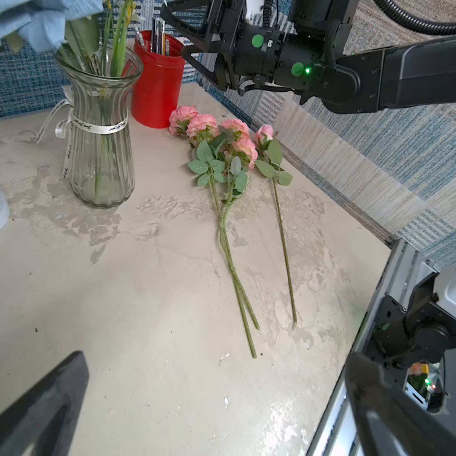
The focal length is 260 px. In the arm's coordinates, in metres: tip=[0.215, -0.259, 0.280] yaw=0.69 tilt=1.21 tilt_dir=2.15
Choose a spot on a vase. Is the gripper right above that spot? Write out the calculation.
Vase: pixel (99, 176)
Spot straight below the gripper: (150, 428)
Gap right in the picture ≈ -0.130 m
Gap up in the picture ≈ 0.272 m
Picture right, in the arm's axes = (cos(yaw), sin(yaw)) = (cos(0.69), sin(0.69)) = (0.771, 0.637)
Picture up, in the arm's axes = (-sin(yaw), cos(yaw)) = (-0.637, 0.771)
Move = gap right × picture right + gap up × picture up = -0.130 × (0.771, 0.637) + 0.272 × (-0.637, 0.771) = (-0.273, 0.127) m
Target = tip + move = (0.215, -0.259) + (-0.273, 0.127) = (-0.058, -0.132) m
Length of the move = √((-0.273)² + 0.127²) = 0.301 m
Lined up (within 0.02 m)? 0.301 ≥ 0.02, so no
